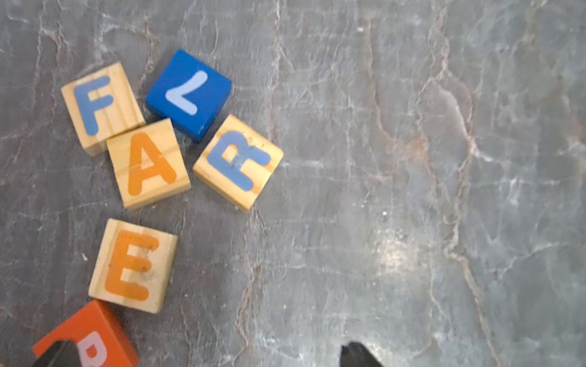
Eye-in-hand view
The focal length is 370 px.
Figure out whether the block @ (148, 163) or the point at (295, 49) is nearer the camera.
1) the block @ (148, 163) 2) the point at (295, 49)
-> 1)
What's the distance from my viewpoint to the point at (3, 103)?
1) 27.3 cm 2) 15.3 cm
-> 2)
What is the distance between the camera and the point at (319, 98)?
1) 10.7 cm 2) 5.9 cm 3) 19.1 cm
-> 3)
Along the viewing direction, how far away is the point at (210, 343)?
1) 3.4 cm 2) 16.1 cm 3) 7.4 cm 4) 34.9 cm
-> 2)
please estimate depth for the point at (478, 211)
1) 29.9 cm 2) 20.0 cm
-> 2)
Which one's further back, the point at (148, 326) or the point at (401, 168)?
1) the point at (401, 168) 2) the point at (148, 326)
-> 1)
